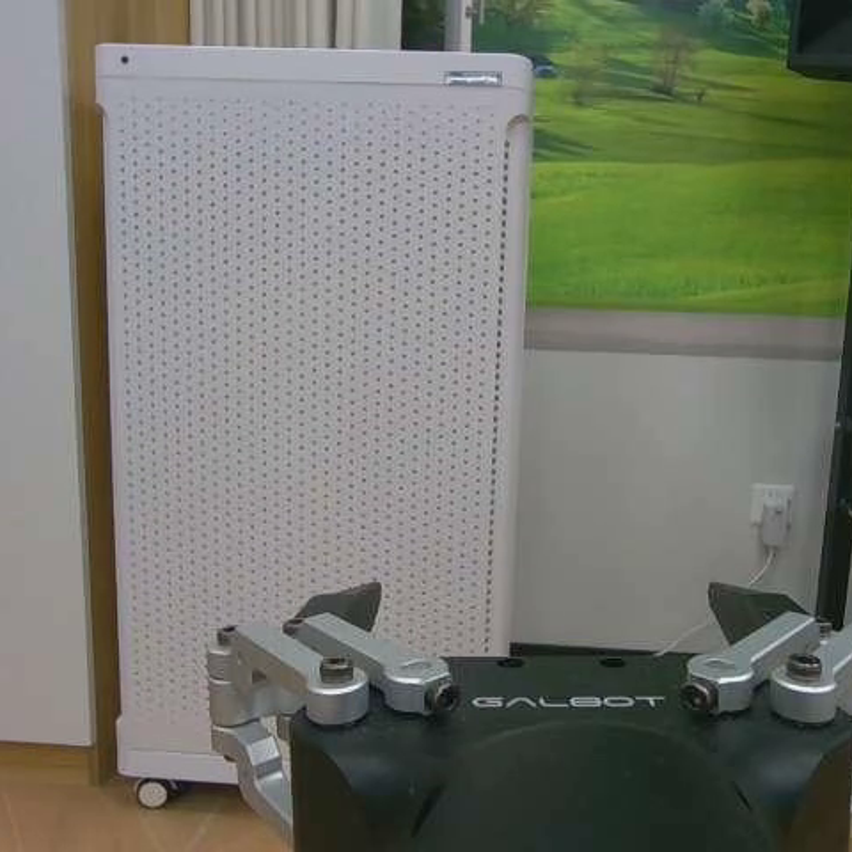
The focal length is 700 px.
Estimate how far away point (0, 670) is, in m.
1.018
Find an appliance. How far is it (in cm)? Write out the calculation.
Location: (313, 391)
Opposite edges: (113, 413), (519, 420)
Span in the image = √((519 − 113)² + (420 − 413)²) = 406 px
Physical span ≈ 54.8 cm
Distance = focal length × physical span / span in the image = 700 × 54.8 / 406 = 94.5 cm
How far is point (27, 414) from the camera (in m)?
0.962
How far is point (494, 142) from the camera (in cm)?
86.3
